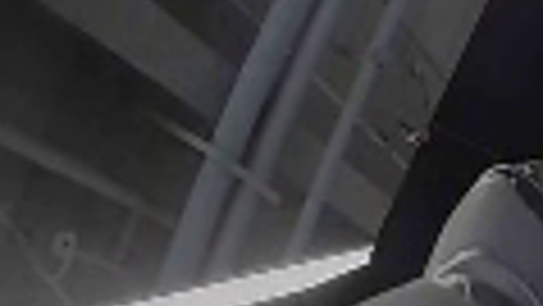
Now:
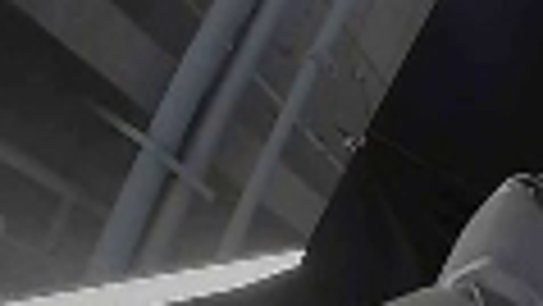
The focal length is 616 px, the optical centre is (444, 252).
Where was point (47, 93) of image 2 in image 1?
[111, 109]
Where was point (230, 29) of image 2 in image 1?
[289, 33]
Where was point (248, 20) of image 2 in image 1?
[306, 23]
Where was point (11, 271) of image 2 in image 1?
[82, 286]
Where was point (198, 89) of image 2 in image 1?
[260, 94]
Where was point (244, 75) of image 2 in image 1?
[305, 78]
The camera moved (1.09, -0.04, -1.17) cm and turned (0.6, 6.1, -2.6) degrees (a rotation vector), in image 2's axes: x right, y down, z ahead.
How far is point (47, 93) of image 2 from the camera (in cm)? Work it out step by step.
Match in image 1: (111, 109)
Lens distortion: too large to triangulate
Depth by eye ≈ 204.8 cm
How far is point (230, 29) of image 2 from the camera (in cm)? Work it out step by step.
Match in image 1: (289, 33)
Lens distortion: too large to triangulate
Depth by eye ≈ 247.1 cm
